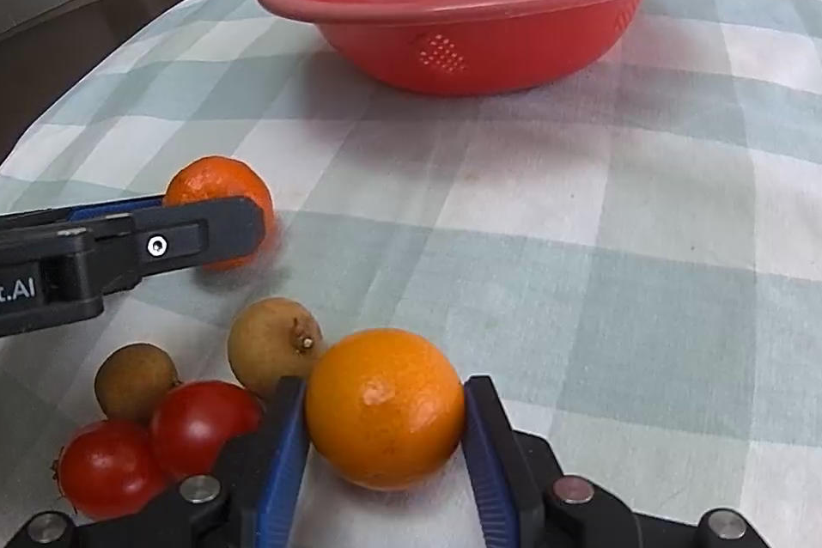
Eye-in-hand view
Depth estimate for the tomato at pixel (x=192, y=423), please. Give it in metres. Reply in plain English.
From the lens, the tomato at pixel (x=192, y=423) is about 0.119 m away.
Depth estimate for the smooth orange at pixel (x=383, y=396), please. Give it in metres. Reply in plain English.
From the lens, the smooth orange at pixel (x=383, y=396) is about 0.104 m away.
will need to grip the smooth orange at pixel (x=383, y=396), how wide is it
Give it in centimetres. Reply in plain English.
The smooth orange at pixel (x=383, y=396) measures 3.3 cm across.
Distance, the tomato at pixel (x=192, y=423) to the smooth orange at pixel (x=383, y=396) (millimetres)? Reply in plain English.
The distance from the tomato at pixel (x=192, y=423) to the smooth orange at pixel (x=383, y=396) is 51 mm.
